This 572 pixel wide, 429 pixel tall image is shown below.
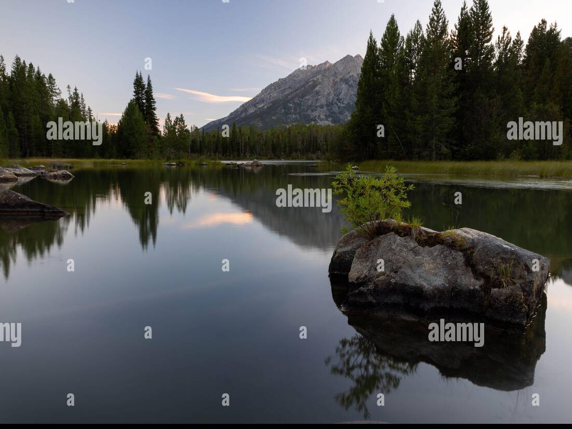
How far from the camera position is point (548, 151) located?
49775 millimetres

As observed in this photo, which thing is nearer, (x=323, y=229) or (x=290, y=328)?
(x=290, y=328)

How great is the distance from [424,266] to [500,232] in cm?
803

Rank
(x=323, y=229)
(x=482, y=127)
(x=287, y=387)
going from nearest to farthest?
1. (x=287, y=387)
2. (x=323, y=229)
3. (x=482, y=127)

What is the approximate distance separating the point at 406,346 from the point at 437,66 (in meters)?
56.3

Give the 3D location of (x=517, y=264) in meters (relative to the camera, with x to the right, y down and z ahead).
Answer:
(4.18, 0.90, 6.83)

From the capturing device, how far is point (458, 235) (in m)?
7.66

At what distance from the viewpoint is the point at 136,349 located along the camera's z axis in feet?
19.8

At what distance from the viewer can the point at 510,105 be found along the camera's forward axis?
54890mm

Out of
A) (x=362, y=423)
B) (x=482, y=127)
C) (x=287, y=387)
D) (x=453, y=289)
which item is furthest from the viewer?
(x=482, y=127)

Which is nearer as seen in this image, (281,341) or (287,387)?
(287,387)

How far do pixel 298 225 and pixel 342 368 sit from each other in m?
12.1

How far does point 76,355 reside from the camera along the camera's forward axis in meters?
5.89

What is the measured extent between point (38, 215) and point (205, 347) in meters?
15.9

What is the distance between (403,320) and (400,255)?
134 cm

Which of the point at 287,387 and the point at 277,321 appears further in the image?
the point at 277,321

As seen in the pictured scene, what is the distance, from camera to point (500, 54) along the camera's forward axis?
5644 cm

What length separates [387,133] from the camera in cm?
6059

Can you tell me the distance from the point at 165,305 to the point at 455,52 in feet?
204

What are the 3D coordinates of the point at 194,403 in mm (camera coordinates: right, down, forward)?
(-1069, 2211, 4561)

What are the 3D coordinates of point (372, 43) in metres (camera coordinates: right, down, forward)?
(14.92, -29.20, 66.86)

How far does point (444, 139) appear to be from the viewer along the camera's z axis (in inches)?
2089

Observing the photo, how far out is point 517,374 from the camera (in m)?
5.07
